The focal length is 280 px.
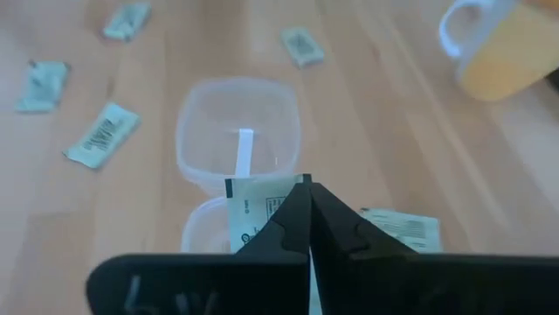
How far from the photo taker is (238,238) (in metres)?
0.112

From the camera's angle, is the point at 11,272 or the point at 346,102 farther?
the point at 346,102

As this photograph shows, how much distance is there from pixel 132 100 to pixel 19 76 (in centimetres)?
12.1

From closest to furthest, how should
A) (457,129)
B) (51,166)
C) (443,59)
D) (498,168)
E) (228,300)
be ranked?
(228,300)
(51,166)
(498,168)
(457,129)
(443,59)

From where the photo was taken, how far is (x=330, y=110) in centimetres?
28.9

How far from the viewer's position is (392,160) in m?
0.262

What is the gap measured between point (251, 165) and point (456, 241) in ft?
0.592

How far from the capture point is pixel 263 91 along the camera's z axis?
22.6cm

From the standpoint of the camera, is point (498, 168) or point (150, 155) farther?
point (498, 168)

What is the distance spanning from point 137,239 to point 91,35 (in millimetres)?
259

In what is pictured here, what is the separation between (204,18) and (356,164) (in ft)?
0.865

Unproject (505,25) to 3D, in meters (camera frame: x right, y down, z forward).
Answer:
(0.197, -0.114, 0.242)

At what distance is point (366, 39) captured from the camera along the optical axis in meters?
0.354

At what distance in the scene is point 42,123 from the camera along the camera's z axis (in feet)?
0.835

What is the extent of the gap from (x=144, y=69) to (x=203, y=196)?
0.546 ft

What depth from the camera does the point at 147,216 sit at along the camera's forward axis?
21.7 cm

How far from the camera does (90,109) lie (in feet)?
0.875

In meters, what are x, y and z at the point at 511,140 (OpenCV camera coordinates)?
(0.238, -0.017, 0.285)

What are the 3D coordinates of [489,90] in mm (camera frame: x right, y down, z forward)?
(221, -70, 291)

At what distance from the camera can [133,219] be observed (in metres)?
0.215

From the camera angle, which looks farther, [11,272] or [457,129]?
[457,129]

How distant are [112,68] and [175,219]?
0.624 feet

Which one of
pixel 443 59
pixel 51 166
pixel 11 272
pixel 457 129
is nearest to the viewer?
pixel 11 272
